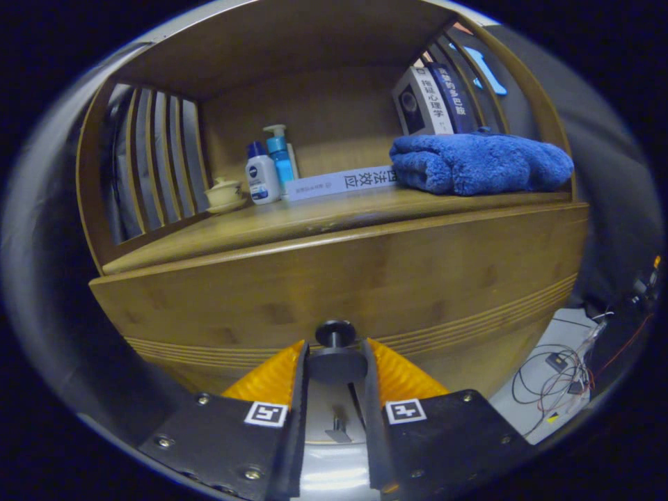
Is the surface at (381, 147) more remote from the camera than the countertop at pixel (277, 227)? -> yes
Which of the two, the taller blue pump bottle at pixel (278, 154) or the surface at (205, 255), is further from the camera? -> It's the taller blue pump bottle at pixel (278, 154).
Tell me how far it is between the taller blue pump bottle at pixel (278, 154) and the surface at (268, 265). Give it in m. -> It's about 0.341 meters.
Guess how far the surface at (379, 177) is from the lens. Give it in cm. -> Depth: 32.5 centimeters.
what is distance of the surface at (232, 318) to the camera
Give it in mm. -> Roughly 158 millimeters from the viewpoint.
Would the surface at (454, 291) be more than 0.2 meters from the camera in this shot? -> no
